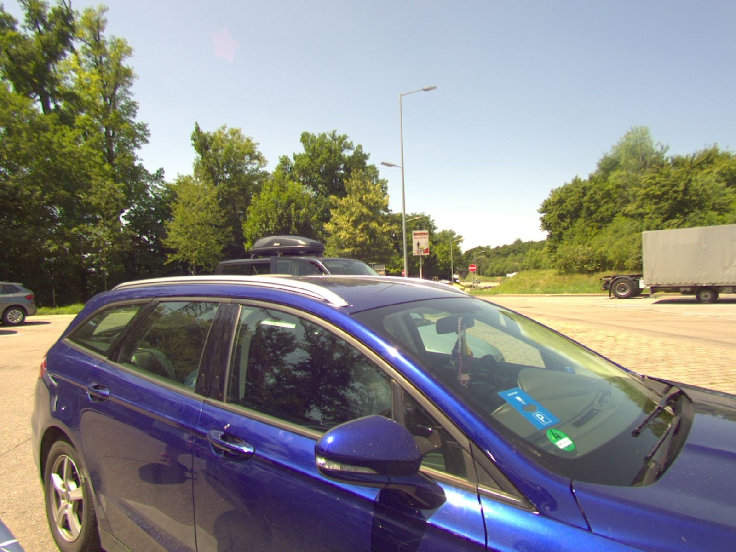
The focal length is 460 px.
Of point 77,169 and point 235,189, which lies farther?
point 235,189

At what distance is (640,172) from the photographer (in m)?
44.9

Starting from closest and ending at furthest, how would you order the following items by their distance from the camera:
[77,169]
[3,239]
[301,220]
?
1. [3,239]
2. [77,169]
3. [301,220]

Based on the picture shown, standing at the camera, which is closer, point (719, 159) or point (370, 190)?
point (370, 190)

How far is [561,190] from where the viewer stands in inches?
2032

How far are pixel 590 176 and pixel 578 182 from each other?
1.43 metres

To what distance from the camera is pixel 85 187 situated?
2655cm

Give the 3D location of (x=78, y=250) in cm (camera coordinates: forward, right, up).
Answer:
(2696, -1780, 153)

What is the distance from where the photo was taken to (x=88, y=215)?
26.4 metres

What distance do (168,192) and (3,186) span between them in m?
17.6

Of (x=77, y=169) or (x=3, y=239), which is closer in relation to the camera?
(x=3, y=239)

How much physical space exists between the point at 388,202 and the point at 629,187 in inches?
1394

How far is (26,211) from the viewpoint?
89.8ft

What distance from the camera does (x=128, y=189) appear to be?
34.4 metres

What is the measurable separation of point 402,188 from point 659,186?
920 inches

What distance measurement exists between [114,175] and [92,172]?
478 cm

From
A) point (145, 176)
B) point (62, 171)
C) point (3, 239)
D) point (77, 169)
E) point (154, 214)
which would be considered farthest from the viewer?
point (145, 176)

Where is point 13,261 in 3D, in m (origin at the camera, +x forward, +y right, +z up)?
(27.32, -22.32, 0.89)

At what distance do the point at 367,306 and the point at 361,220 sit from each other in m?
23.2

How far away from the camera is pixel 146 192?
3985cm

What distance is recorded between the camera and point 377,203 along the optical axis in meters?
25.2

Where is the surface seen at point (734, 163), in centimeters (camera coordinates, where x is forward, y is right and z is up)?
(4113, 3082, 920)

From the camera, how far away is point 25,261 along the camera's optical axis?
1021 inches
